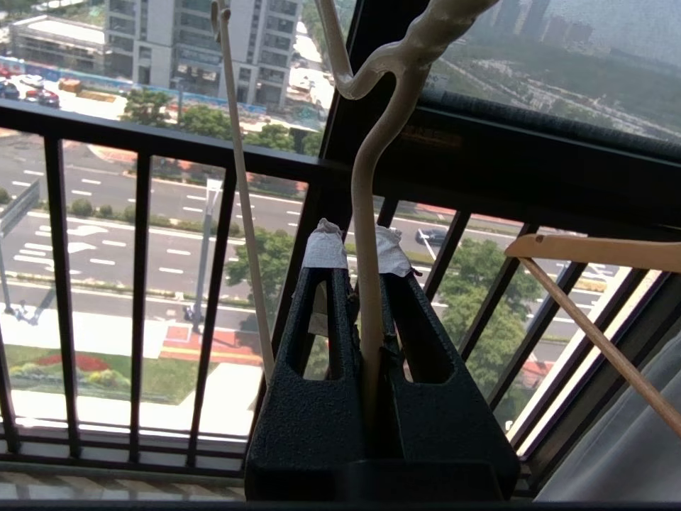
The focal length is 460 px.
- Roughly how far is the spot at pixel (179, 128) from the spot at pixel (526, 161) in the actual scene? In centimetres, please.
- 55.2 cm
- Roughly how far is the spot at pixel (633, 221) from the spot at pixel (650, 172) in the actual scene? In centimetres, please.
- 9.2 cm
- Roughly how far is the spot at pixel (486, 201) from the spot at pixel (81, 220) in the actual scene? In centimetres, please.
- 67.6 cm
